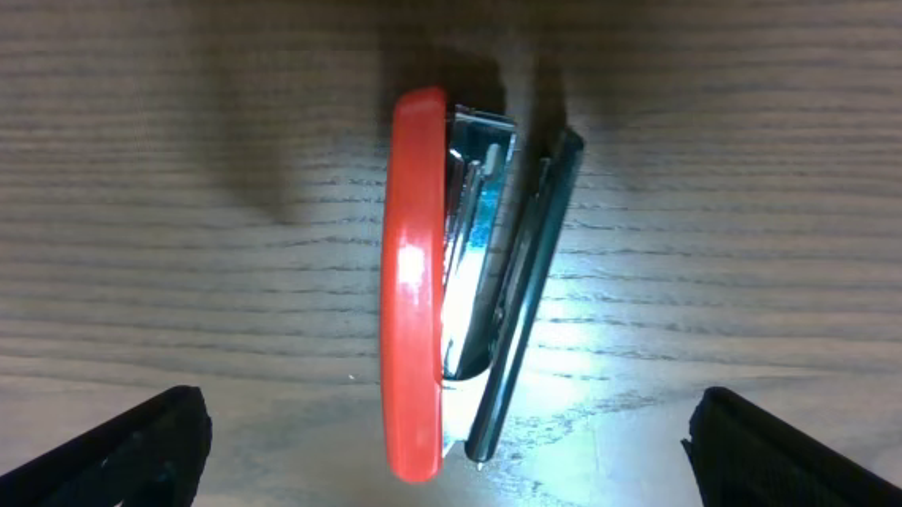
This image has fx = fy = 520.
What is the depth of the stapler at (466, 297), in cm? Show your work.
True size ≈ 3.8 cm
Endpoints: (381, 272), (534, 317)
Size in the image = √((534 - 381)² + (317 - 272)²) = 159 px
Distance = focal length · true size / size in the image = 520 · 3.8 / 159 = 12.4 cm
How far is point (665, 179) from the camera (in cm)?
12.6
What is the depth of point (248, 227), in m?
0.134
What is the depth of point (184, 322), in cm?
14.8
